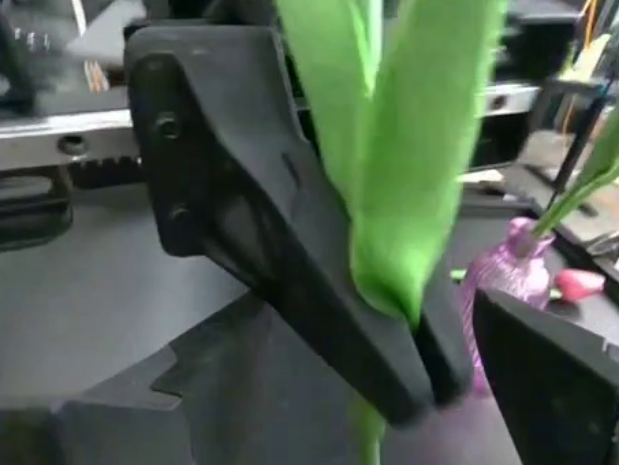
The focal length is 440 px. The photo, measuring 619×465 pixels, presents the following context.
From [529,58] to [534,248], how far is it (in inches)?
7.53

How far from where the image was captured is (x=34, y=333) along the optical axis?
315 mm

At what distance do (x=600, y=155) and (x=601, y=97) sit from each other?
2.925 metres

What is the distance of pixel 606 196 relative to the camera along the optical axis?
3.074m

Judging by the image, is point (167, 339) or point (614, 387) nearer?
point (614, 387)

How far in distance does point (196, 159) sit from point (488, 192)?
60.0 cm

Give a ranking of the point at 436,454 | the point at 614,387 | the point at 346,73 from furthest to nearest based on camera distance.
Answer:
the point at 436,454, the point at 346,73, the point at 614,387

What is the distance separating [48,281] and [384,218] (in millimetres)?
358

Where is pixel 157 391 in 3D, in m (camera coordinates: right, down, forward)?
(-0.021, 0.022, 0.062)

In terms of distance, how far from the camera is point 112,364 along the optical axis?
11.89 inches

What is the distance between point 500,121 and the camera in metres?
0.148

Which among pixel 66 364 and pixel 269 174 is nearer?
pixel 269 174

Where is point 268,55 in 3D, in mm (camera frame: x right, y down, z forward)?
(-9, -38, 96)

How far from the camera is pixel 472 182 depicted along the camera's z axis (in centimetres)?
63.5

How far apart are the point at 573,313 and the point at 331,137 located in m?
0.448

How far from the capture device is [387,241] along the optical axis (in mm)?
74

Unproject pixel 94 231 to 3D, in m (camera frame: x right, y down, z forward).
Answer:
(-0.196, -0.001, 0.420)

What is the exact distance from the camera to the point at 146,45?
0.080 metres

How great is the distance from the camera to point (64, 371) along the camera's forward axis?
0.292 meters

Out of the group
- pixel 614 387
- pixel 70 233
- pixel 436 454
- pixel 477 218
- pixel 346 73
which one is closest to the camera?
pixel 614 387

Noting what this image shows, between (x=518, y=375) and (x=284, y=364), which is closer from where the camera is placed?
(x=518, y=375)

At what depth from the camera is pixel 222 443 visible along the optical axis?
75 mm

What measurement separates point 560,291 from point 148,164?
461 millimetres
